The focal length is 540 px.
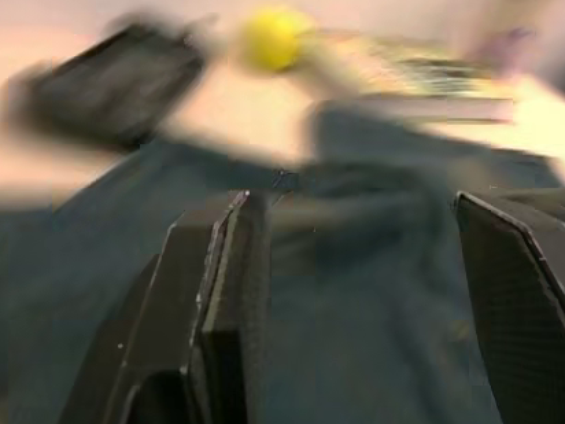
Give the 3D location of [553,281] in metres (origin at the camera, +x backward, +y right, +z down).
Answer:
(-0.065, 0.034, 0.009)

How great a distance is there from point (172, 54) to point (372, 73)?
0.205 metres

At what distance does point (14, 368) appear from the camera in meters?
0.220

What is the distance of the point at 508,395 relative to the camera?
0.252 feet

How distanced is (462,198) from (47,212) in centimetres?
25.9

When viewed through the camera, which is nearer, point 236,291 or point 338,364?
point 236,291

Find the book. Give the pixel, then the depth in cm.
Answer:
(424, 87), 57.6 cm

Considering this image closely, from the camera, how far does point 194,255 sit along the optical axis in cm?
7.2

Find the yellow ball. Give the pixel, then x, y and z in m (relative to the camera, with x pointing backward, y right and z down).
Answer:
(276, 36), at (-0.564, -0.006, -0.184)

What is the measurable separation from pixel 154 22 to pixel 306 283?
32.8 cm

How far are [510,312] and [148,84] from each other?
40.7 centimetres

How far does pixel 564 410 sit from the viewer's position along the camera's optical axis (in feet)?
0.201

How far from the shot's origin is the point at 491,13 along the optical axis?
0.681 metres

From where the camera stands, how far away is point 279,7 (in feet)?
2.023

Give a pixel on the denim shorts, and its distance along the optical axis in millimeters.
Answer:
(343, 332), 277 millimeters

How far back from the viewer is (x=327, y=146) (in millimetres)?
460

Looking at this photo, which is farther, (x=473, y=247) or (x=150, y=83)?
(x=150, y=83)

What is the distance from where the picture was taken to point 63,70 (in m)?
0.405

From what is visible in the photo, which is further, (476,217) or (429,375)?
(429,375)

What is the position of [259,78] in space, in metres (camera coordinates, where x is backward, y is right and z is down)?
(-0.558, -0.023, -0.137)
